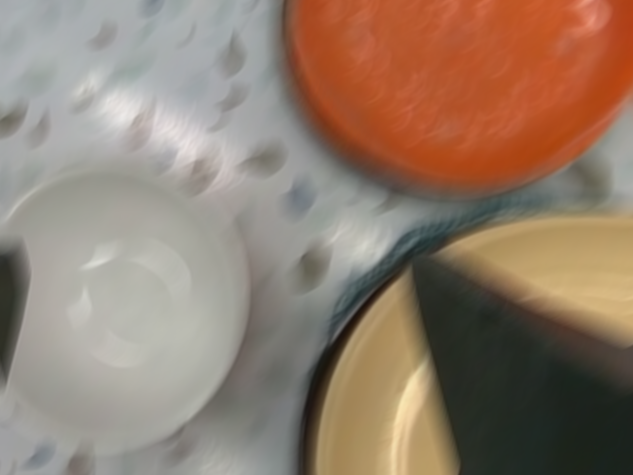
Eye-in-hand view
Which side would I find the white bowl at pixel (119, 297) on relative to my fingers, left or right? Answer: Left.
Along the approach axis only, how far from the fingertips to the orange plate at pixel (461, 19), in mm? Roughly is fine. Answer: 171 millimetres.
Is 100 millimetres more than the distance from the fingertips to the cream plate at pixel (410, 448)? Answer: No.
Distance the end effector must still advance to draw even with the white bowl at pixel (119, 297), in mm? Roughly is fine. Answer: 86 millimetres.
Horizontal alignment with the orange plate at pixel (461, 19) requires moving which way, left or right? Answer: Right.
